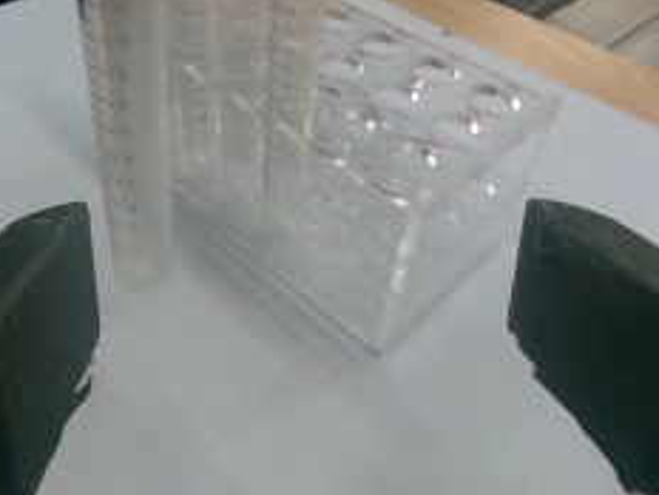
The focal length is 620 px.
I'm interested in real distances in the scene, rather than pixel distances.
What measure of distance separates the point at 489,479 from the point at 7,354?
0.550 feet

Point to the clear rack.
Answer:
[399,206]

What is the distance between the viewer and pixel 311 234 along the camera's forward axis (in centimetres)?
22.7

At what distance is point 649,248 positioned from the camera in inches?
3.49

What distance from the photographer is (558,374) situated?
9.5cm

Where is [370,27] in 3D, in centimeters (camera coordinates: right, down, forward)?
(1.5, -8.5, 24.1)

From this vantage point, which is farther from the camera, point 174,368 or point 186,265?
point 186,265

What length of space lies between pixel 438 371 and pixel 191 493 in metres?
0.094

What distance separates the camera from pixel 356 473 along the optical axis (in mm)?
192

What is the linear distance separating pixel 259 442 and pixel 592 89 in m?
0.320

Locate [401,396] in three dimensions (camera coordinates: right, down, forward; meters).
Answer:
(0.024, 0.050, 0.213)

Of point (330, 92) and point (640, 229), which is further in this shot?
point (640, 229)

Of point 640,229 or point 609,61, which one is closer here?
point 640,229

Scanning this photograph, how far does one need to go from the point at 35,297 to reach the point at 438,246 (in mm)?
188

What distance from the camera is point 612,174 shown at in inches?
12.20

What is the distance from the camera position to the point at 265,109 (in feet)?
0.661

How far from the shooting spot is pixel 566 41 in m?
0.441

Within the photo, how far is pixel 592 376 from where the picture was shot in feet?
0.291
